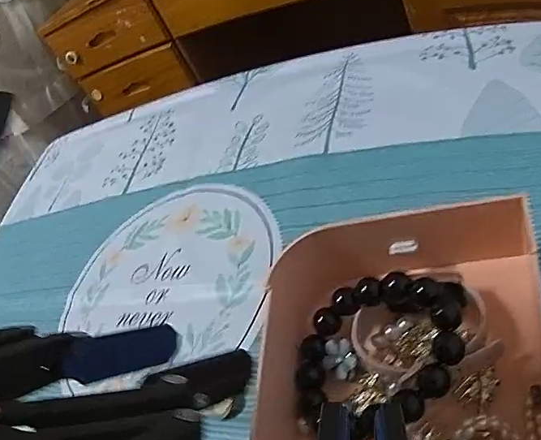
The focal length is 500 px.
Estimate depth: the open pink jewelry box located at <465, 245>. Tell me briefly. Close to 9.8 inches.
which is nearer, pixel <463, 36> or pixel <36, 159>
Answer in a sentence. Pixel <463, 36> is closest.
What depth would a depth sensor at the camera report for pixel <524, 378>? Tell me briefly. 8.0 inches or so.
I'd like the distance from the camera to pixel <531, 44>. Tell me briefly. Around 14.7 inches.
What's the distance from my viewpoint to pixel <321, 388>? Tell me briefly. Looks like 9.5 inches.
